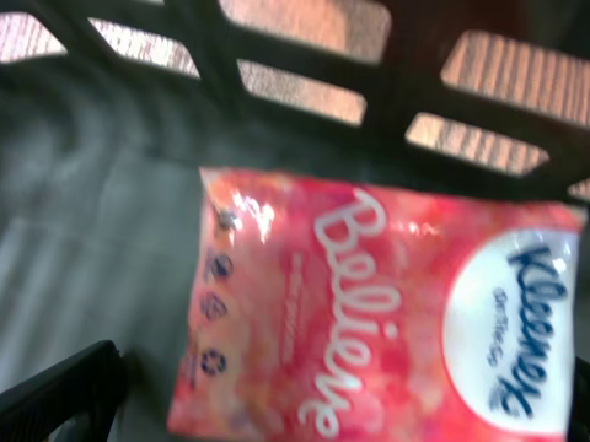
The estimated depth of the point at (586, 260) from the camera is 96 millimetres.
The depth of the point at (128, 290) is 107 millimetres.
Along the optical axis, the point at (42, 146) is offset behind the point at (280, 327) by 40 millimetres.
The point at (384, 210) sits 72 millimetres from the camera.
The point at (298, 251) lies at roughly 72 millimetres from the camera.
